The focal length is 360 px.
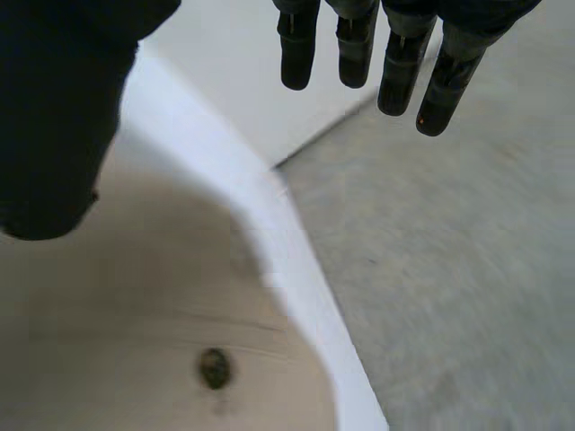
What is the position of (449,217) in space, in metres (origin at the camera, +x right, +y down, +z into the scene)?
(0.293, 0.009, 0.626)

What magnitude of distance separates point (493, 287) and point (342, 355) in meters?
0.26

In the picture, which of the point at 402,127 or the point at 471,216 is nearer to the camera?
the point at 471,216

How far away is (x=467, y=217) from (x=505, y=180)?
89mm

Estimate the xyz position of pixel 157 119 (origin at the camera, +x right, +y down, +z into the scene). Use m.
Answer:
(-0.167, -0.122, 0.464)

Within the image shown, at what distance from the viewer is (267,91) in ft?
2.50

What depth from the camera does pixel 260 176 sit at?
29.22 inches

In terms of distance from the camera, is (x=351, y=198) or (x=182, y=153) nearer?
(x=182, y=153)

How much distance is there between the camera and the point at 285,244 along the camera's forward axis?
62.1 centimetres

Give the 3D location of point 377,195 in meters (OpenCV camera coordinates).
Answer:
(0.191, -0.036, 0.726)

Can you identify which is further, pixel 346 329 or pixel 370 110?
pixel 370 110

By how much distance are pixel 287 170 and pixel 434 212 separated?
1.256ft

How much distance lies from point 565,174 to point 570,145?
0.06 m

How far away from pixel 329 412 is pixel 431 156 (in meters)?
0.51

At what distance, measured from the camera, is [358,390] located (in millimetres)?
518

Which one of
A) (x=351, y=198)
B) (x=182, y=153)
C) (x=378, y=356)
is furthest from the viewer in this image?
(x=351, y=198)

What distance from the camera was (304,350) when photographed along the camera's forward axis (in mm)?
441

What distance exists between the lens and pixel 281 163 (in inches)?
35.78

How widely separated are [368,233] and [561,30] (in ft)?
1.71

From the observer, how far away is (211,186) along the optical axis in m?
0.49

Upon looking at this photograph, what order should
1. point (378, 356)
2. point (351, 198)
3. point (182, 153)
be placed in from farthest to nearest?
point (351, 198), point (378, 356), point (182, 153)

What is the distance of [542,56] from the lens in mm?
658

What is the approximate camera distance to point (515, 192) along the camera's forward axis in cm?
58.3
